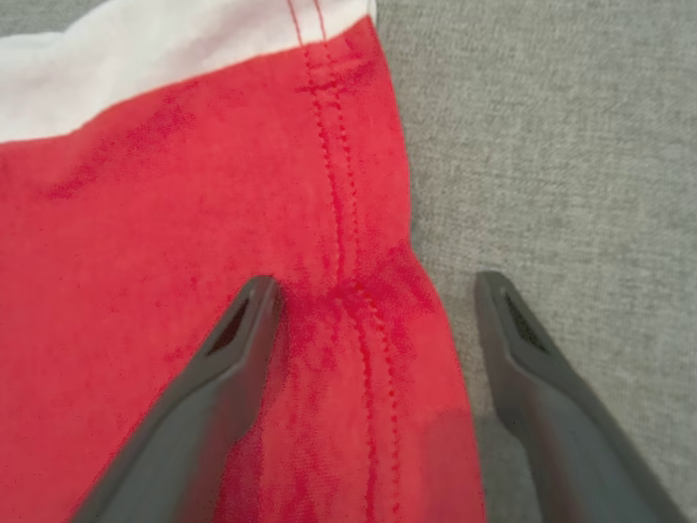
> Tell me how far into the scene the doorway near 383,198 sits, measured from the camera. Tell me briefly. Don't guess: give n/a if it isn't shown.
n/a
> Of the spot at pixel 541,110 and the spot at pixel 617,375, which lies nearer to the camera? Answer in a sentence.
In the depth comparison of the spot at pixel 541,110 and the spot at pixel 617,375, the closer one is the spot at pixel 617,375.
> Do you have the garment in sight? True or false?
true
